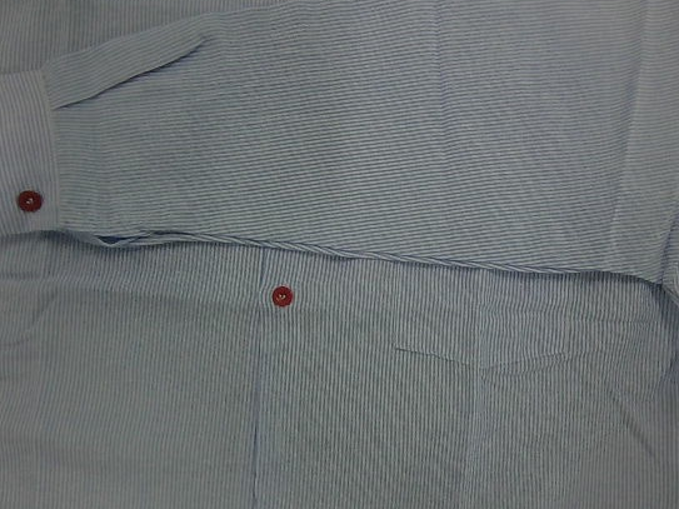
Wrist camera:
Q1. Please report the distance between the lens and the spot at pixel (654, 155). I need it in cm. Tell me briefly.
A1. It's about 36.5 cm away.

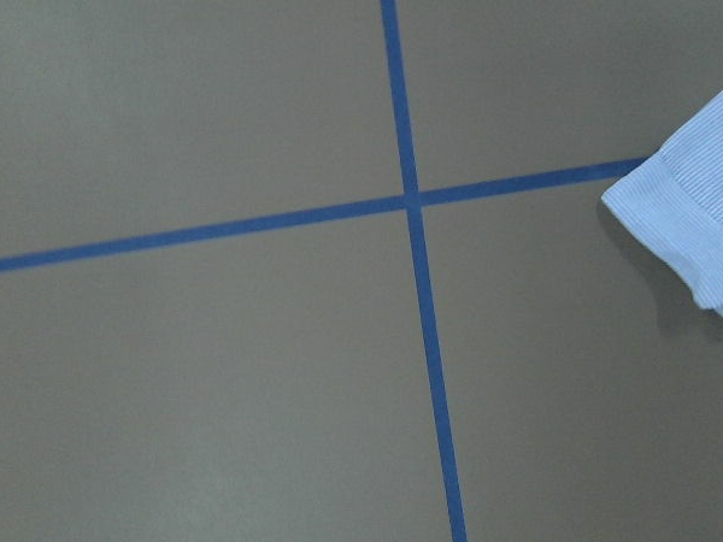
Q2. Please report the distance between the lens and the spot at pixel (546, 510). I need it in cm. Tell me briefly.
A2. It's about 37.3 cm away.

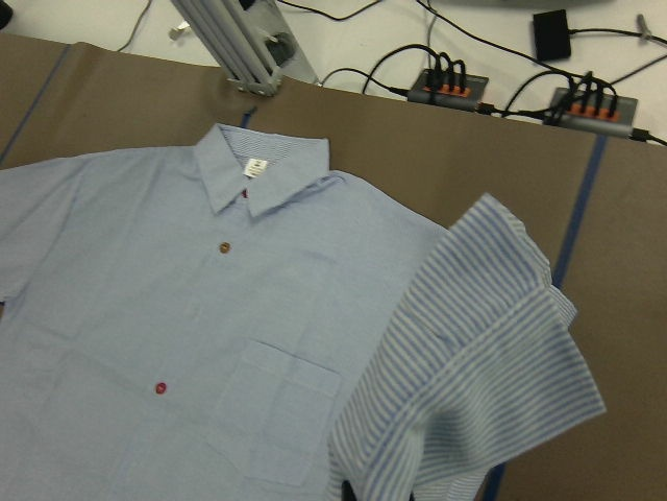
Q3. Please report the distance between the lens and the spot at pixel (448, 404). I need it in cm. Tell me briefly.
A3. It's about 14.7 cm away.

